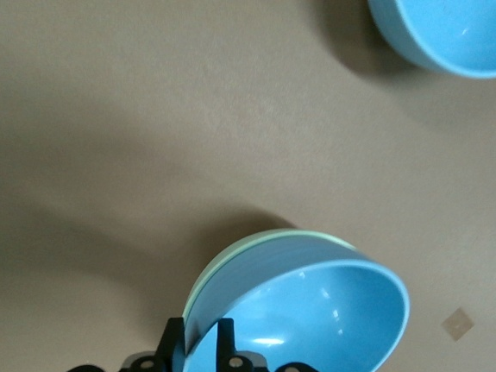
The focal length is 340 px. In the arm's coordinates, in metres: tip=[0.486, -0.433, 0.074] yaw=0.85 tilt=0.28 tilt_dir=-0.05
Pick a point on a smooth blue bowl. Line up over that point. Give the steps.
Smooth blue bowl: at (441, 34)
Where the gripper would land: (200, 331)
Gap right in the image ≈ 0.168 m
Gap up in the image ≈ 0.149 m
Image right, in the arm's axes = (cos(yaw), sin(yaw)) = (cos(0.85), sin(0.85)) = (0.660, 0.751)
Image up, in the arm's axes = (-sin(yaw), cos(yaw)) = (-0.751, 0.660)
Move = gap right * image right + gap up * image up = 0.168 * (0.660, 0.751) + 0.149 * (-0.751, 0.660) = (-0.001, 0.225) m
Goal = tip + move = (0.486, -0.433) + (-0.001, 0.225) = (0.485, -0.208) m
Distance to move = sqrt((-0.001)^2 + 0.225^2) = 0.225 m
Lined up before moving (within 0.02 m)? 0.225 >= 0.02, so no
